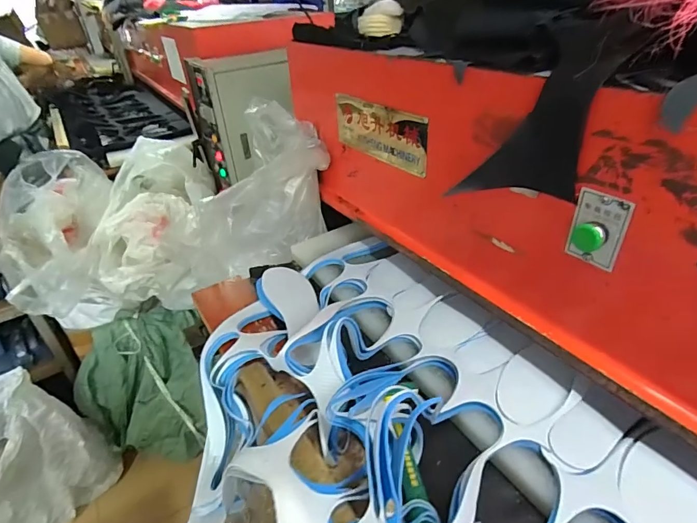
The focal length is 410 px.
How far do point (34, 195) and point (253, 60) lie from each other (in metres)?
0.864

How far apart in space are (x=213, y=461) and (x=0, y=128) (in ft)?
6.125

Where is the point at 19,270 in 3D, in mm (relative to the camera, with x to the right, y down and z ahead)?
(-1032, 28, 1306)

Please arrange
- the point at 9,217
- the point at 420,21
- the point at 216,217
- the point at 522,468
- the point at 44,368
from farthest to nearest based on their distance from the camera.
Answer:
the point at 44,368 → the point at 9,217 → the point at 216,217 → the point at 420,21 → the point at 522,468

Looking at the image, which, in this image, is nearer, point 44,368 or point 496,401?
point 496,401

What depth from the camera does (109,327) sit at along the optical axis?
57.10 inches

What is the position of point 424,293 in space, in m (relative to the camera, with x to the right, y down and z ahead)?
(0.142, 0.061, 0.777)

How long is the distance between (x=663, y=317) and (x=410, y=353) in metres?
0.351

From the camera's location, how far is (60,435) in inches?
54.68

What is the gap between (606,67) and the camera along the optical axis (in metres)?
0.421

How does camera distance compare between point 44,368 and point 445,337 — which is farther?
point 44,368

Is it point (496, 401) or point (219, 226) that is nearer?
point (496, 401)

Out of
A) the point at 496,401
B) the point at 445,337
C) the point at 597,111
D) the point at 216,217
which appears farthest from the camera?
the point at 216,217

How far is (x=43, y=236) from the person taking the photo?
143.0cm

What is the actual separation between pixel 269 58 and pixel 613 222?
107.8 centimetres

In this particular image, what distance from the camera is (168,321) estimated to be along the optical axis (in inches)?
59.44

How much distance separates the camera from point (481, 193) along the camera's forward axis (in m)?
0.619

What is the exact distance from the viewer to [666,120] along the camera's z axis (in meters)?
0.375

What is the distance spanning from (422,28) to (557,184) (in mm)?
424

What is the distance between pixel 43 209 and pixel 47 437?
756mm

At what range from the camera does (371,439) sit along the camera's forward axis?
1.588 feet

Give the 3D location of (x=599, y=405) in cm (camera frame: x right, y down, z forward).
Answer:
(33.6, 19.2, 55.3)

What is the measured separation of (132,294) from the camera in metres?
1.343
